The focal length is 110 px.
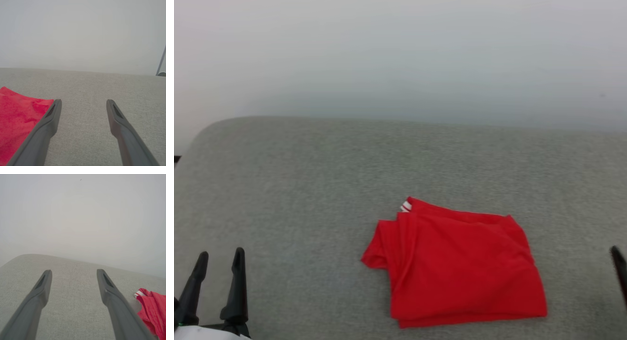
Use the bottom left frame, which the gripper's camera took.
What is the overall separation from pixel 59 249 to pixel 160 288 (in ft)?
1.651

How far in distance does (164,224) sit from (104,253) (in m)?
0.334

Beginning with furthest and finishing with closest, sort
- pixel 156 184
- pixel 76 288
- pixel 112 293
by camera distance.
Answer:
1. pixel 156 184
2. pixel 76 288
3. pixel 112 293

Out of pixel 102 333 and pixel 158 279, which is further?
pixel 158 279

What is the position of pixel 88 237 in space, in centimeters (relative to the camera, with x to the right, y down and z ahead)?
(2.9, -10.7, 62.3)

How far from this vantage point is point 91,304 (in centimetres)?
28.9

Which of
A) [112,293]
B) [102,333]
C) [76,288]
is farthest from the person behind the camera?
[76,288]

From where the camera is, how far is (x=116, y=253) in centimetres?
66.3

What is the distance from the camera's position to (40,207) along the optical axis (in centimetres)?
55.9

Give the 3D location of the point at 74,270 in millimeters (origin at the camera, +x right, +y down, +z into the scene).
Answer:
(-31, 49, 406)

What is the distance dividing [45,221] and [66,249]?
7.50 inches

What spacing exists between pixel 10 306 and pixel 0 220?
0.560 metres

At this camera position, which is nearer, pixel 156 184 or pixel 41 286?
pixel 41 286

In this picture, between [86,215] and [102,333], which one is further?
[86,215]

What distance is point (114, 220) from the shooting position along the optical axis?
1.902 ft

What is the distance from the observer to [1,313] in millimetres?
231

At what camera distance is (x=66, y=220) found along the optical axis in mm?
584

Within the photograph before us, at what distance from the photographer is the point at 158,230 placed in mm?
595

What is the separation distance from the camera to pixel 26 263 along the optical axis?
41.2 centimetres

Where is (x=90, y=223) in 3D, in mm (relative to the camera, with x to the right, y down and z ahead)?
(38, -173, 590)

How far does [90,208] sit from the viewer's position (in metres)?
0.558

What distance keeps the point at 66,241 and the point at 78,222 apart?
12.3 cm

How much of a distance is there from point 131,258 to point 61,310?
54.0cm
